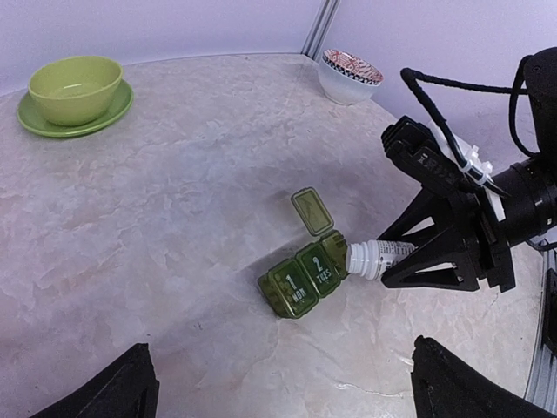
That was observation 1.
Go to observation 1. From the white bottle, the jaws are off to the left as seen in the photo.
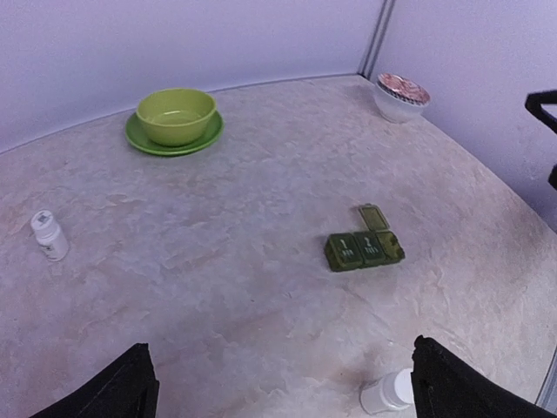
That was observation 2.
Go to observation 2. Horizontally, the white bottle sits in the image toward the left.
